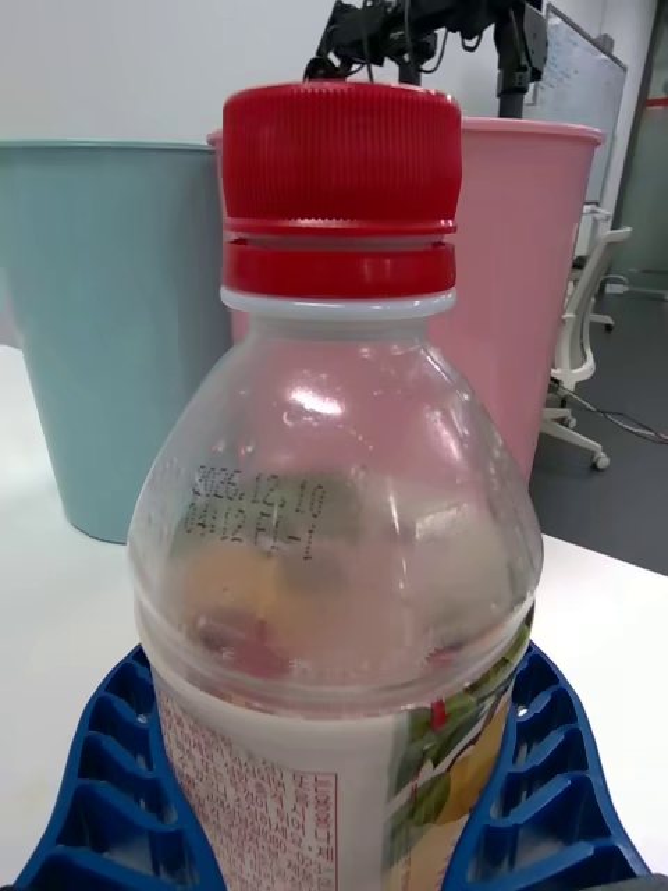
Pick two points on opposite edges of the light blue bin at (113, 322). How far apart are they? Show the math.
Actual size ≈ 22.1 cm
Edges: (115, 142), (115, 543)
Apparent size = 543 - 142 = 401 px
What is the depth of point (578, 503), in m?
1.970
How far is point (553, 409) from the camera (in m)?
2.452
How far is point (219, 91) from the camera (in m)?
1.621
